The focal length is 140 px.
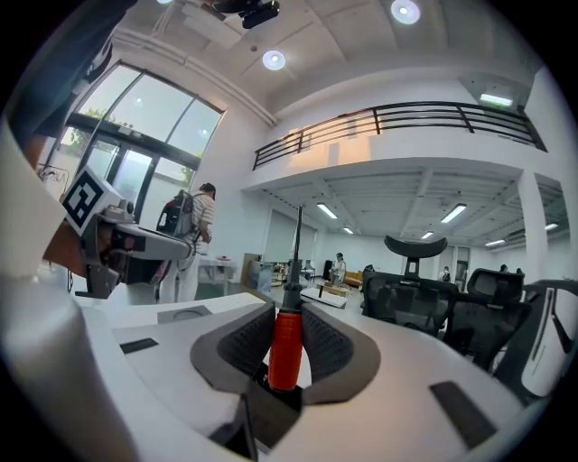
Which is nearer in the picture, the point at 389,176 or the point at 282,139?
the point at 389,176

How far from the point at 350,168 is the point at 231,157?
2769mm

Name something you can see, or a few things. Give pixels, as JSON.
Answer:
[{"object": "red handle", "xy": [286, 347]}]

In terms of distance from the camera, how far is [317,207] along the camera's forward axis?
436.8cm

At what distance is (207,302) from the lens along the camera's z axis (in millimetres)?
504

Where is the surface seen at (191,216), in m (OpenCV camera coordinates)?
(-0.843, -0.148, 1.008)

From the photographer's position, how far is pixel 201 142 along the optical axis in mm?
2514

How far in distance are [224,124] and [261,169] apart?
5.205 feet

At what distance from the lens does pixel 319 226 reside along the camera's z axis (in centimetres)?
600.9

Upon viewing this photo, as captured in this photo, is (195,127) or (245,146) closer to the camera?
(195,127)

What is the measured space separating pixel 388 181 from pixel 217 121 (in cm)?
420.3

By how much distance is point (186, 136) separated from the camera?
7.313 ft

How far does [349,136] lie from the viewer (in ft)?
6.264

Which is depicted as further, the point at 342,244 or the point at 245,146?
the point at 342,244

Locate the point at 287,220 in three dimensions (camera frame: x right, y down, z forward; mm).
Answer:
(-71, -450, 4779)

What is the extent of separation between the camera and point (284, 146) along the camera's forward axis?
2.802m

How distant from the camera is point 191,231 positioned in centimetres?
104.1

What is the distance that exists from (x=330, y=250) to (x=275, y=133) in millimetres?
5197
